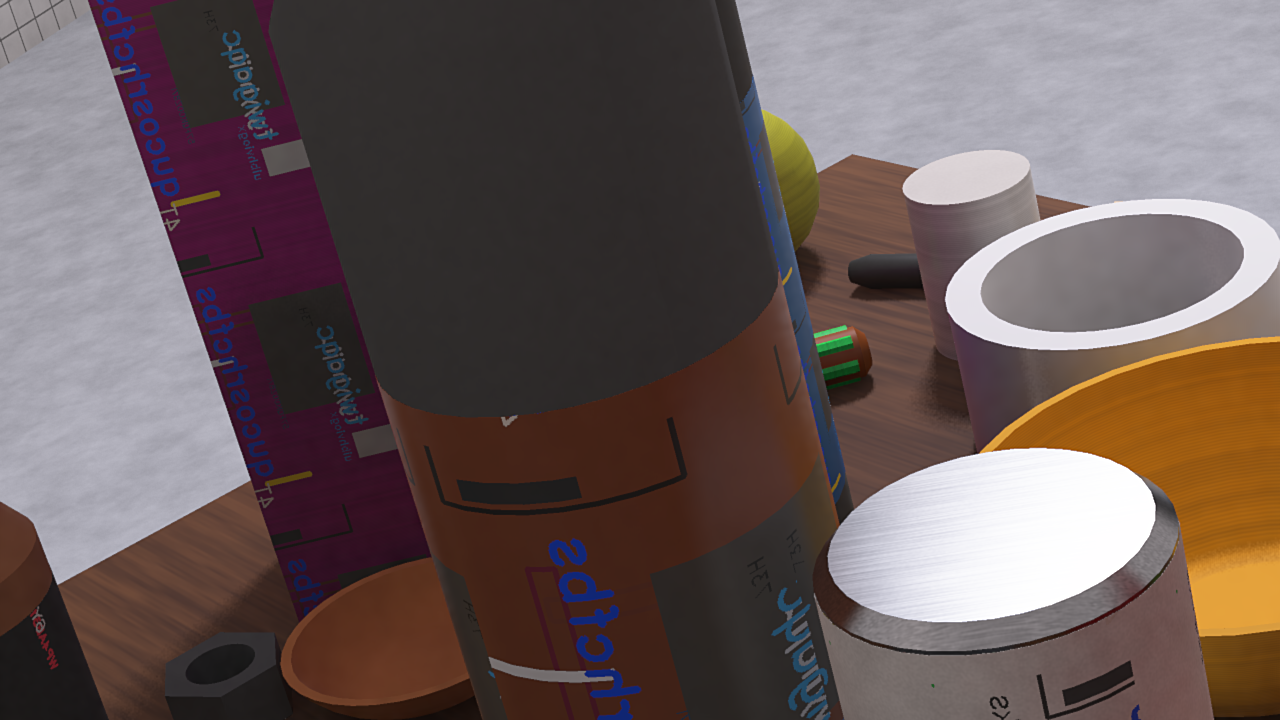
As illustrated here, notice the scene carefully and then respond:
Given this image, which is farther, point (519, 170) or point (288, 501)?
point (288, 501)

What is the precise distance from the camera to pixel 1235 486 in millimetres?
721

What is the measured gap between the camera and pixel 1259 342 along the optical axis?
72.0 cm

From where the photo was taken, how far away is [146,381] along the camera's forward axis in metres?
3.291

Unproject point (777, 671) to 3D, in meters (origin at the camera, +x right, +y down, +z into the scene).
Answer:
(0.029, 0.065, 0.567)

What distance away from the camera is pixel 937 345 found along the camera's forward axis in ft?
2.847

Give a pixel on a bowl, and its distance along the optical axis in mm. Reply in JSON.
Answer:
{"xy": [380, 648], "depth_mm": 773}

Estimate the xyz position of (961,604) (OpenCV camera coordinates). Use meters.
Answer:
(0.062, 0.047, 0.518)

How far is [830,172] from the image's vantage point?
102.7 cm

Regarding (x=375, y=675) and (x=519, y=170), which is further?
(x=375, y=675)

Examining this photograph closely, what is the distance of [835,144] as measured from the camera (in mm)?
3453

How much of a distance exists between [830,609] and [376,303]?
109 mm

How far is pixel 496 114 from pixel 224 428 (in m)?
2.648

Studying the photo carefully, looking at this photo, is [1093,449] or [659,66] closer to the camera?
[659,66]

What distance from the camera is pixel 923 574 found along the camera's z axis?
1.742 feet

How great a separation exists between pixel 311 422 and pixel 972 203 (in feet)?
0.703

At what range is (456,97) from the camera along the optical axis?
50.4cm

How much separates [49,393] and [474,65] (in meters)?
2.916
